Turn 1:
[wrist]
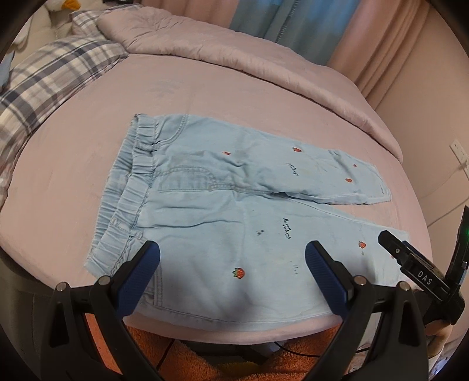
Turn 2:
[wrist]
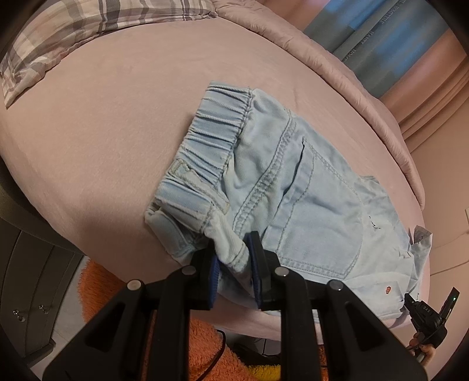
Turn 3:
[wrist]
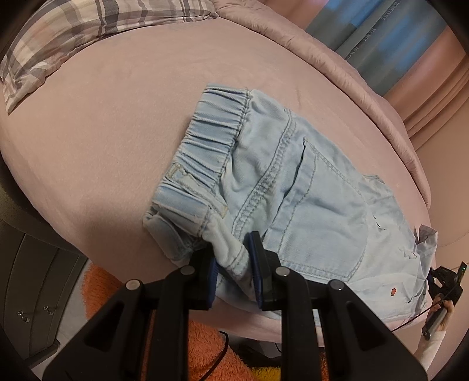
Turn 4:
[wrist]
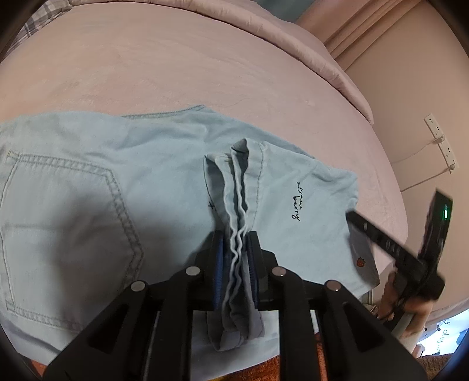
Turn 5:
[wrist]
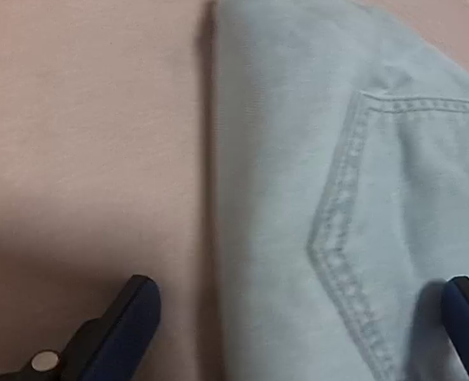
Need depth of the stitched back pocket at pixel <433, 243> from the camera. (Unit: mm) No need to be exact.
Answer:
~124 mm.
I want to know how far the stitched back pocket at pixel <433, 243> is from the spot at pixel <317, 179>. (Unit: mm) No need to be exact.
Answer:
~50 mm.
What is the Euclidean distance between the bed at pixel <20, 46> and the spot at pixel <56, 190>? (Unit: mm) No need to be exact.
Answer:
~58 mm.
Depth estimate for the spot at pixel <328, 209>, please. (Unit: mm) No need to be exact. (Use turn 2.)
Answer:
~164 mm.
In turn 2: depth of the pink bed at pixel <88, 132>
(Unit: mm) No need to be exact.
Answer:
~104 mm.
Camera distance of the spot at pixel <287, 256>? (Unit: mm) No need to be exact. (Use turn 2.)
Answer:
~131 mm.
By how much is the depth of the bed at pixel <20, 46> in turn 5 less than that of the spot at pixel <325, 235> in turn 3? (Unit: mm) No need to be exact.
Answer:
29 mm.
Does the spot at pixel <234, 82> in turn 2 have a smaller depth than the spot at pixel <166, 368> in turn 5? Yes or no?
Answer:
No.
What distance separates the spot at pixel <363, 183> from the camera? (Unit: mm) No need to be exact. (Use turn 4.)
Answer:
~315 mm.
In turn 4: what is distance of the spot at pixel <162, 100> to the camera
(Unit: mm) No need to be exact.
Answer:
~145 mm.
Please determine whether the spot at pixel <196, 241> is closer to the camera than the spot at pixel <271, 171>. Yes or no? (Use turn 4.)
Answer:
Yes.
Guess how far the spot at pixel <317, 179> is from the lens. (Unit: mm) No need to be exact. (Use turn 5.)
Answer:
~116 mm.
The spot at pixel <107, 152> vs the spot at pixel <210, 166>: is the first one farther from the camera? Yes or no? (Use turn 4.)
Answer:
No.
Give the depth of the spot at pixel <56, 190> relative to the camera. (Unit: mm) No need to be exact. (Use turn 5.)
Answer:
~113 mm.
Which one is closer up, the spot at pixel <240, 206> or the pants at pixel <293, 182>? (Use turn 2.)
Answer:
The spot at pixel <240, 206>.
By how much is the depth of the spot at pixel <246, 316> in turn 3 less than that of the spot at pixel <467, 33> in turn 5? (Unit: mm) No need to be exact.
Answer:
170 mm.
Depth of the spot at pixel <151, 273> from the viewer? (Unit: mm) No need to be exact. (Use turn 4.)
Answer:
~94 mm.
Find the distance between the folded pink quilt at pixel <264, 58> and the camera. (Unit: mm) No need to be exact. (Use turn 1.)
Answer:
~523 mm.
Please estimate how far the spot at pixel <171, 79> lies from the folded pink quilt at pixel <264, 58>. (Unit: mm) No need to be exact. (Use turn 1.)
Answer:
~363 mm.
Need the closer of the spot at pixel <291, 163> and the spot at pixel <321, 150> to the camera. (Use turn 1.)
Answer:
The spot at pixel <291, 163>.
